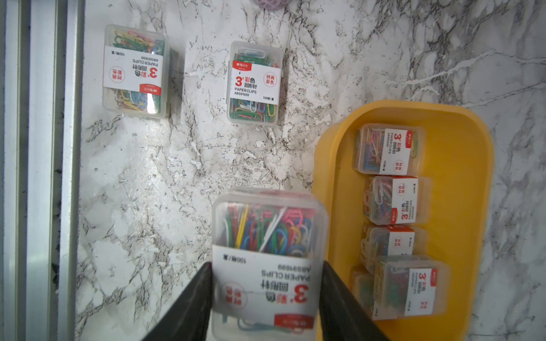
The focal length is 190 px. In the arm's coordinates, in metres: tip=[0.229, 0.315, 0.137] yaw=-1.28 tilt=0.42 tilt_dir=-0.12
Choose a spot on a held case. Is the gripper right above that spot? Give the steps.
Held case: pixel (265, 231)
Spot straight below the gripper: (267, 274)
Gap right in the picture ≈ -0.003 m
Gap up in the picture ≈ 0.026 m
Picture right, in the arm's axes = (cos(yaw), sin(yaw)) = (cos(-1.28), sin(-1.28)) = (0.287, -0.958)
Picture up, in the arm's axes = (-sin(yaw), cos(yaw)) = (0.958, 0.287)
Move = gap right · picture right + gap up · picture up = -0.003 · (0.287, -0.958) + 0.026 · (0.958, 0.287) = (0.024, 0.010) m
Goal = tip + move = (0.229, 0.315) + (0.024, 0.010) = (0.253, 0.325) m
Length of the move = √(0.024² + 0.010²) = 0.026 m
Lined up (within 0.02 m)? 0.026 ≥ 0.02, so no
